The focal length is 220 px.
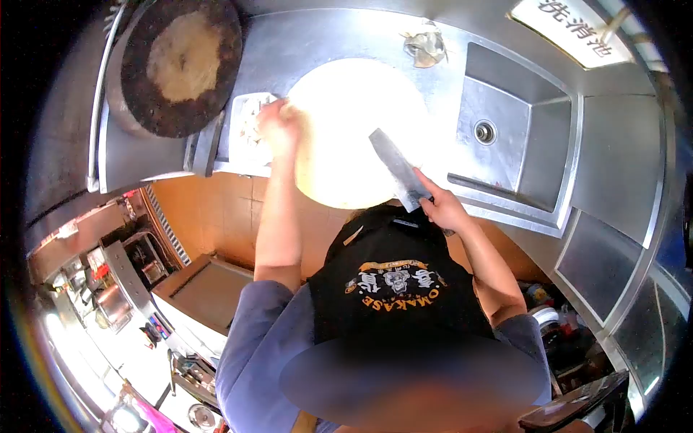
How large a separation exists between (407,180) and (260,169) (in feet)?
1.31

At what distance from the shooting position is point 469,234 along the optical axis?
16.47 inches

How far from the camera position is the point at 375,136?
49.0cm

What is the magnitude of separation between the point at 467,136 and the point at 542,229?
46.1 cm

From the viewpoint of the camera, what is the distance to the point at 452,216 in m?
0.43

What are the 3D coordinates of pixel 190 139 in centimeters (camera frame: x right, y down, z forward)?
(-55.8, -25.9, 51.2)

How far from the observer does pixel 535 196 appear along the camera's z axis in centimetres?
69.8

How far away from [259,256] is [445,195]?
391 millimetres

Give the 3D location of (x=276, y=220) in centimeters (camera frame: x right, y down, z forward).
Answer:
(-16.1, 0.1, 38.4)

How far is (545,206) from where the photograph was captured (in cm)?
65.8

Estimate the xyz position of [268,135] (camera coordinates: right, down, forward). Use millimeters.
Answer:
(-200, -177, 410)

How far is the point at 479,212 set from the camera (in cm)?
58.7

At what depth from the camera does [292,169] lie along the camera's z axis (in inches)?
16.36

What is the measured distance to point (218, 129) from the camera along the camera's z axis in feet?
1.78

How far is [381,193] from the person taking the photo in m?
0.54

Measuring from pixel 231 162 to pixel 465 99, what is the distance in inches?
34.88

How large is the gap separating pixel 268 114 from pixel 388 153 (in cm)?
28.0
